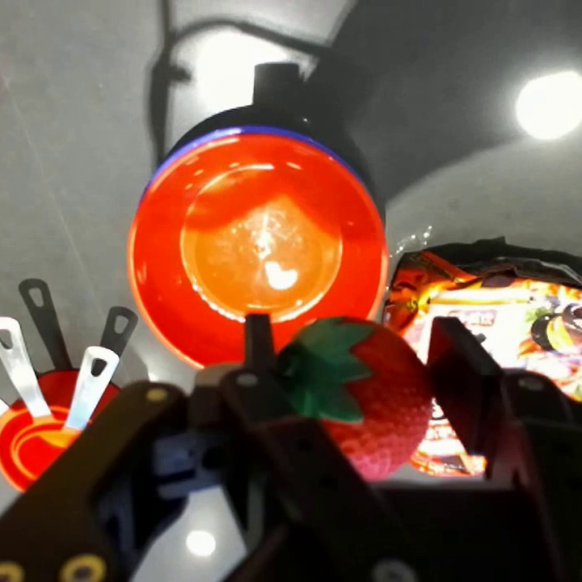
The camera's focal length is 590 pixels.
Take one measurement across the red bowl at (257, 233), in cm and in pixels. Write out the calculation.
Physical span ≈ 13.8 cm
Opposite edges: (130, 278), (371, 198)
Span in pixels = √((371 - 130)² + (278 - 198)²) = 254 px
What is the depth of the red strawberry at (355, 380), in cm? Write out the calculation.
Physical span ≈ 4.4 cm
Opposite edges: (304, 329), (418, 443)
Span in pixels = √((418 - 304)² + (443 - 329)²) = 161 px
Distance = focal length · physical span / span in pixels = 590 · 4.4 / 161 = 16.1 cm
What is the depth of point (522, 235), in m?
0.357
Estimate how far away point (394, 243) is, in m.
0.366
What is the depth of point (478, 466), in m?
0.390
